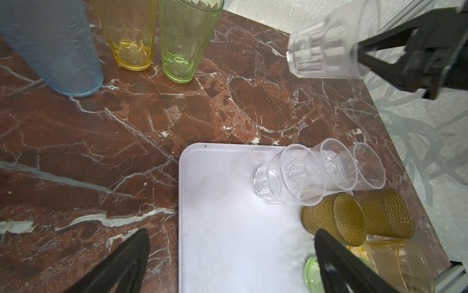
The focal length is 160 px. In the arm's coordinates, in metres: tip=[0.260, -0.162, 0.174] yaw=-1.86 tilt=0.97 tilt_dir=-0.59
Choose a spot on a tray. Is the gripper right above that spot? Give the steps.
Tray: pixel (246, 244)
Where the gripper would land: (185, 234)
Gap right in the image ≈ 0.095 m
Gap up in the image ≈ -0.015 m
Image right, in the arm's axes = (cos(yaw), sin(yaw)) = (cos(-1.86), sin(-1.86)) = (-0.285, -0.958)
Image up, in the arm's axes = (-sin(yaw), cos(yaw)) = (0.958, -0.285)
Move = gap right × image right + gap up × image up = 0.095 × (-0.285, -0.958) + (-0.015) × (0.958, -0.285) = (-0.041, -0.087) m
Target = tip + move = (0.260, -0.162) + (-0.041, -0.087) = (0.219, -0.249) m
Length of the move = √((-0.041)² + (-0.087)²) = 0.096 m
Lined up (within 0.02 m)? 0.096 ≥ 0.02, so no
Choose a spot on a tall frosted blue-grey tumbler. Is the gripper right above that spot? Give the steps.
Tall frosted blue-grey tumbler: pixel (44, 27)
Where the gripper would land: (185, 234)
Gap right in the image ≈ -0.163 m
Gap up in the image ≈ 0.165 m
Image right, in the arm's axes = (cos(yaw), sin(yaw)) = (cos(-1.86), sin(-1.86)) = (-0.285, -0.958)
Image up, in the arm's axes = (-sin(yaw), cos(yaw)) = (0.958, -0.285)
Move = gap right × image right + gap up × image up = -0.163 × (-0.285, -0.958) + 0.165 × (0.958, -0.285) = (0.205, 0.109) m
Target = tip + move = (0.260, -0.162) + (0.205, 0.109) = (0.465, -0.053) m
Length of the move = √(0.205² + 0.109²) = 0.232 m
Lined up (within 0.02 m)? 0.232 ≥ 0.02, so no
